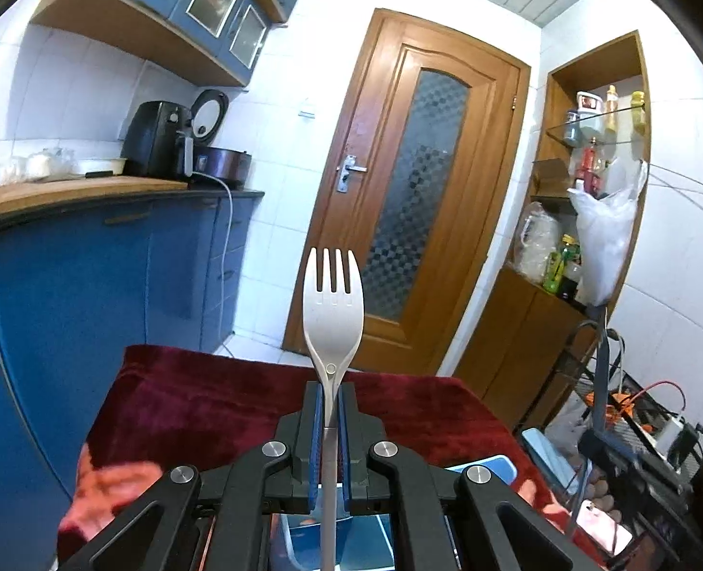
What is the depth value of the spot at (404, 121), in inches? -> 48.1 inches
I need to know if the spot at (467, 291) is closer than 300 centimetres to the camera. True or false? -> true
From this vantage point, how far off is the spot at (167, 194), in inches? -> 24.6 inches
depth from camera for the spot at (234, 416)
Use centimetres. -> 30.4 centimetres
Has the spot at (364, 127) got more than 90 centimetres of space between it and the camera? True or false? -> true
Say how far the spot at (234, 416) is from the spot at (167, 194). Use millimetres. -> 601 millimetres
